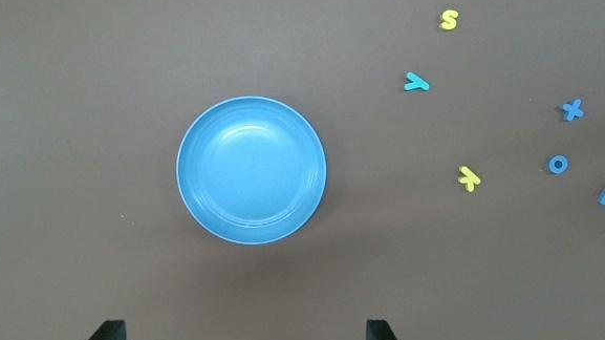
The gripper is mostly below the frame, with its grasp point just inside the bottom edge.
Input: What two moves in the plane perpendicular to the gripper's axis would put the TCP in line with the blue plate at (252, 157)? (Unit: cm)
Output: Left by 1.8cm, up by 5.2cm
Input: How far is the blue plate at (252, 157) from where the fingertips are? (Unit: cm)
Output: About 39.6cm
